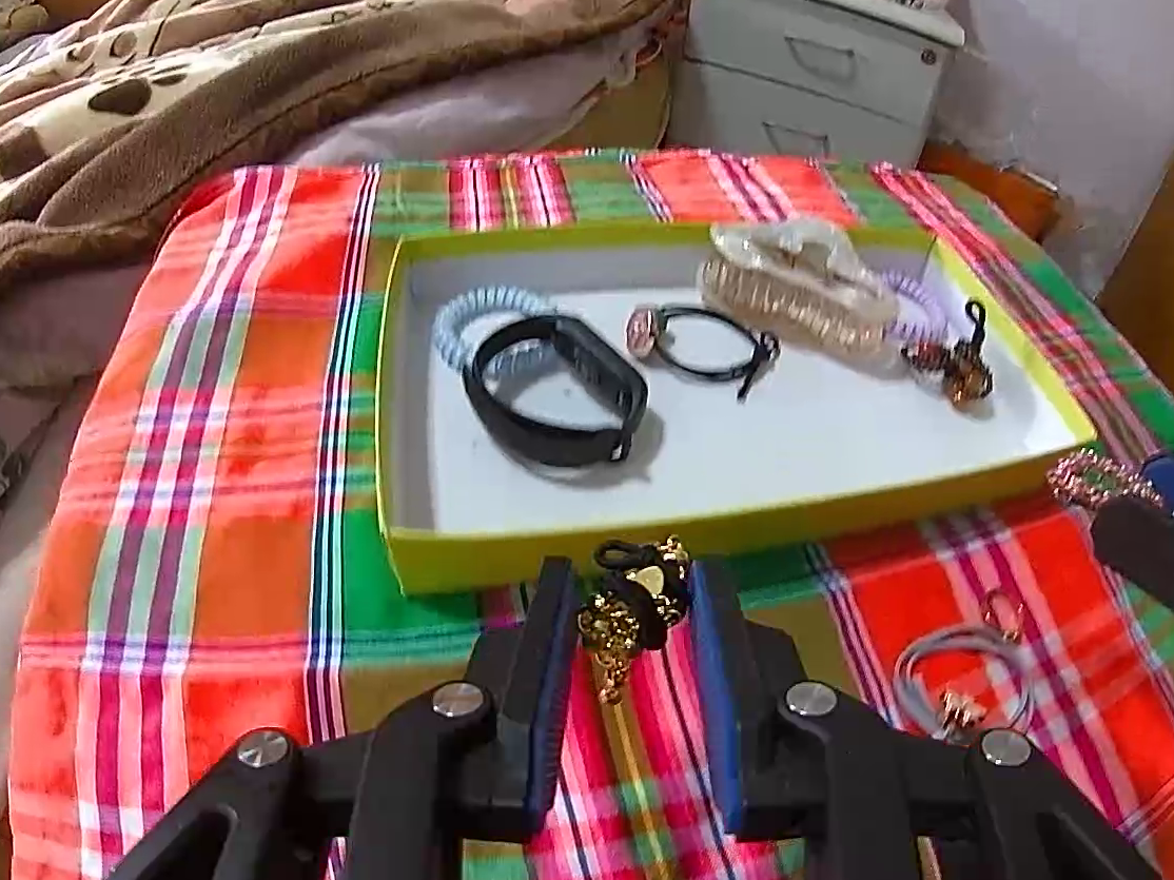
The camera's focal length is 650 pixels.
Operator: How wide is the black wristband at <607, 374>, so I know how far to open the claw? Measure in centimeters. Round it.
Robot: 7 cm.
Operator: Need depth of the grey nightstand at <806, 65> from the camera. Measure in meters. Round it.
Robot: 0.82 m.
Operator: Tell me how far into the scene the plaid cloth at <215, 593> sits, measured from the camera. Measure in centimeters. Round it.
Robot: 17 cm.
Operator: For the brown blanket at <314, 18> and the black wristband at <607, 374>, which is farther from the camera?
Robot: The brown blanket.
